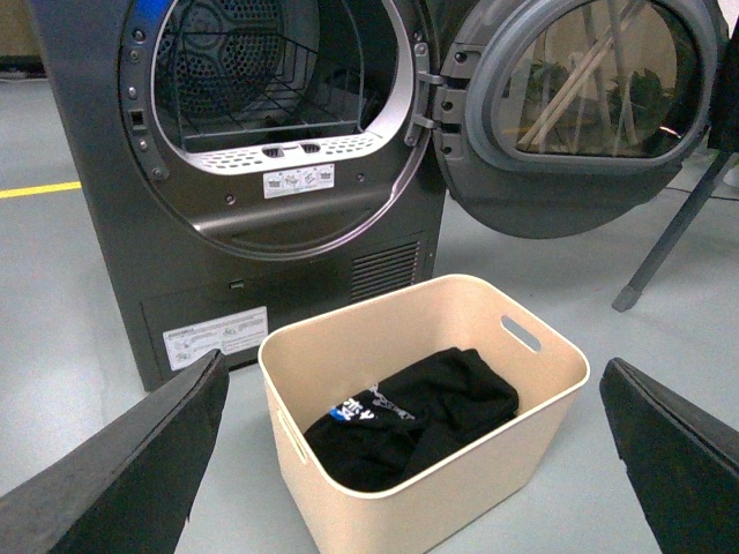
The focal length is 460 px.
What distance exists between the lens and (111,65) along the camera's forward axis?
0.526 meters

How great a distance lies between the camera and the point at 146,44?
533 mm

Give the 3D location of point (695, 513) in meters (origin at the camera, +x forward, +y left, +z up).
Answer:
(0.076, -0.054, -0.038)

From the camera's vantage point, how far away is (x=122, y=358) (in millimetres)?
840

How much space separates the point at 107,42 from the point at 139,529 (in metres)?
0.601

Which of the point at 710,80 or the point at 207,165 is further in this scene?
the point at 710,80

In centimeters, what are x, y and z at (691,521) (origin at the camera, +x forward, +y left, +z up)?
(7.7, -5.4, -4.0)

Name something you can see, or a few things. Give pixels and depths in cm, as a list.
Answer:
- crumpled black garment (405,416): 68.3 cm
- hamper (393,336): 70.9 cm

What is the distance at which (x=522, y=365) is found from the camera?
666 millimetres

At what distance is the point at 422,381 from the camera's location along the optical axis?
0.733 meters

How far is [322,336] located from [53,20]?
18.33 inches

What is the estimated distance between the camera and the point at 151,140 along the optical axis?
587 mm

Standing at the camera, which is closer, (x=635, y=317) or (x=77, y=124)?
(x=77, y=124)

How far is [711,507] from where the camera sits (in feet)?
0.239

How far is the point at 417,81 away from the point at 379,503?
0.624 meters

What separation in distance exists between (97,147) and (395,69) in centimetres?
46.7

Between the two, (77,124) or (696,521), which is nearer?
(696,521)

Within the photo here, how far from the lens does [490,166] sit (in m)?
0.807
